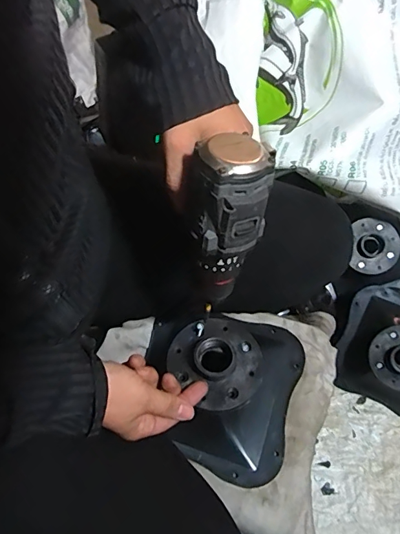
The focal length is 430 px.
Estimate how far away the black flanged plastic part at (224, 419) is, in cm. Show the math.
Endpoints: (228, 316), (228, 483)
Real span ≈ 17.7 cm
Apparent span = 483 − 316 = 167 px
Depth = focal length × real span / apparent span = 430 × 17.7 / 167 = 45.6 cm
